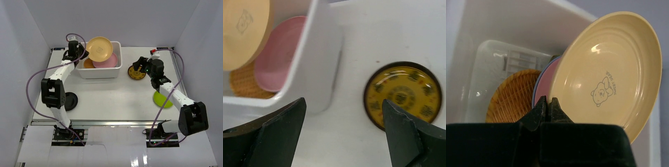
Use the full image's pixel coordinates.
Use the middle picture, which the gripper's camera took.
How far does the TCP still need to travel forward to reach the level of the patterned yellow-brown plate @ [402, 94]? 112 mm
How much do the fingers need to go left or right to get in line with the patterned yellow-brown plate @ [402, 94]? right: 112 mm
